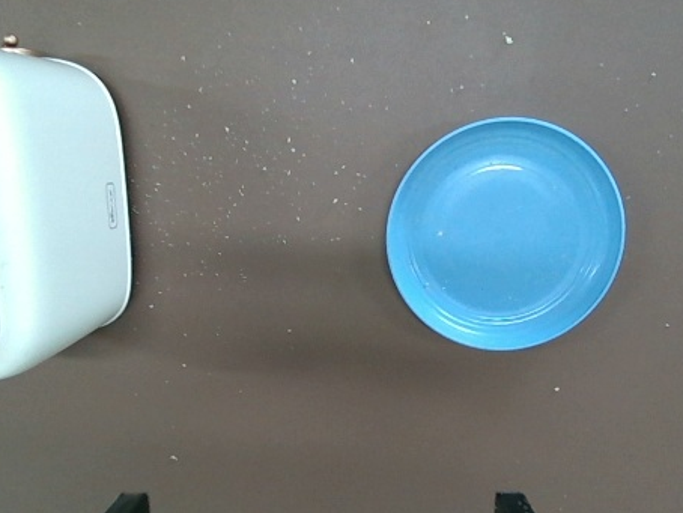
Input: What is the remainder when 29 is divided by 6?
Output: Five
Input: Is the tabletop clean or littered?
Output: Littered with crumbs
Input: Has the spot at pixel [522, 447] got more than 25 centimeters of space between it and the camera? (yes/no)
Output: yes
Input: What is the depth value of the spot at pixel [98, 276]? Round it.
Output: Roughly 47 centimeters from the viewpoint.
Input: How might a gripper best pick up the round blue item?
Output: Grasp it by the rim
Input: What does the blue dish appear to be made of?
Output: Possibly plastic or glazed ceramic
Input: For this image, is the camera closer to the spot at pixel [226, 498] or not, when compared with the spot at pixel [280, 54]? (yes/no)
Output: no
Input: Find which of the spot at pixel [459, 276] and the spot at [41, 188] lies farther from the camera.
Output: The more distant is the spot at pixel [459, 276].
